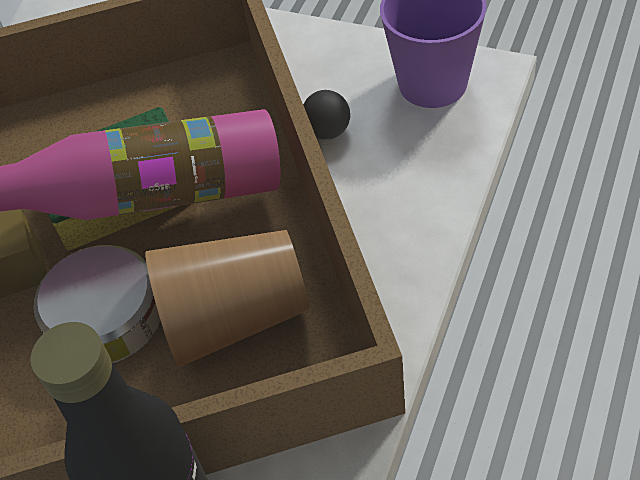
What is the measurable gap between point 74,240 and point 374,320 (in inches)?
10.40

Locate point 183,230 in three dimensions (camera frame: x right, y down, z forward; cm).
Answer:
(-10.5, -0.7, 72.6)

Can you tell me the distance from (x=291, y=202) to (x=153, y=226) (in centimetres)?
10.8

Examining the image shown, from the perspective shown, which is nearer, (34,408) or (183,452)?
(183,452)

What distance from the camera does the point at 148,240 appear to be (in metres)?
0.723

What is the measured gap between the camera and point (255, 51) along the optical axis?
829mm

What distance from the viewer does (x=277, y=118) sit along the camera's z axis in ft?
2.585

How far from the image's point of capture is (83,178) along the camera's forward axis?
0.635 meters

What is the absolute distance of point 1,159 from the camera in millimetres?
790

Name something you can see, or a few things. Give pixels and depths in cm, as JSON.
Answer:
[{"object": "can", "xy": [101, 298], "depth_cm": 65.2}]

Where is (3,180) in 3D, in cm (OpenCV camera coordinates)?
(-21.2, -4.0, 63.6)

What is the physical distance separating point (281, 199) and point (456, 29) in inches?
8.13

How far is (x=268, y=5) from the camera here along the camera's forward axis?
2329 mm

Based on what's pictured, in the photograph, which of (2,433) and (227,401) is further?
(2,433)

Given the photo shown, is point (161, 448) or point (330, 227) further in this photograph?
point (330, 227)

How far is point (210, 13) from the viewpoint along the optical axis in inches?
32.01

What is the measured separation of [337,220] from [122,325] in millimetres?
161

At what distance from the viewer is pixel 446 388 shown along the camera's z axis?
65.35 inches
